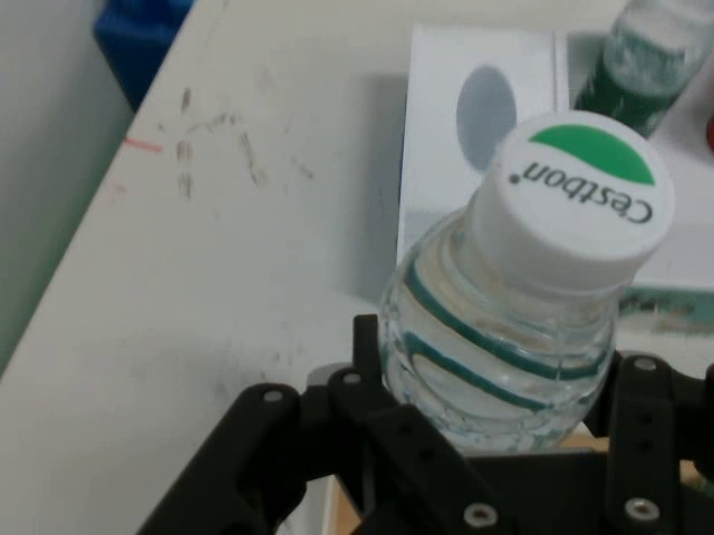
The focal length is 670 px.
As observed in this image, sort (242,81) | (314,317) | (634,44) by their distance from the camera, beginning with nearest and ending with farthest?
(634,44), (314,317), (242,81)

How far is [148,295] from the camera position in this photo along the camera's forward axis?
1.635 feet

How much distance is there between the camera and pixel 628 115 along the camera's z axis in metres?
0.44

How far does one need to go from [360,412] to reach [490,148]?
1.140 ft

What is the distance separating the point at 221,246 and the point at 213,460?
16.09 inches

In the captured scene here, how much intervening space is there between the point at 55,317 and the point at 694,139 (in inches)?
19.65

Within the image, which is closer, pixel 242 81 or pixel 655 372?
pixel 655 372

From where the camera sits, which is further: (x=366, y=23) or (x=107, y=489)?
(x=366, y=23)

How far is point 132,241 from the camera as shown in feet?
1.70

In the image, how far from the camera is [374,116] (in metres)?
0.56

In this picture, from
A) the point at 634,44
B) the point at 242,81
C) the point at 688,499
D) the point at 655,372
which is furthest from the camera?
the point at 242,81

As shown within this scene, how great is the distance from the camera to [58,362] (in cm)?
47.8

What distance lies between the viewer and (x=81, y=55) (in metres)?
0.68

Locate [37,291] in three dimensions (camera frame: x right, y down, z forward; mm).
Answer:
(-317, 25, 675)

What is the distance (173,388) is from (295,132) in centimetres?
22.8

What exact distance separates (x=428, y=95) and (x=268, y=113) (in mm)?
163

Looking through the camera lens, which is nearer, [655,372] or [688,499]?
[688,499]

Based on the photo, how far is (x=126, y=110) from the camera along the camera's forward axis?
792 mm

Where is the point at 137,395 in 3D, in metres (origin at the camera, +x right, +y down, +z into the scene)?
(-0.151, 0.089, 0.467)

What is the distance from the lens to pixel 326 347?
47.9 cm

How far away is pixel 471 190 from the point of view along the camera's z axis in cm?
42.7

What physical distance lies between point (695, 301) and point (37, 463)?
17.10 inches

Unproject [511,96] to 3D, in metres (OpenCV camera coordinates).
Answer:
(0.104, -0.116, 0.461)
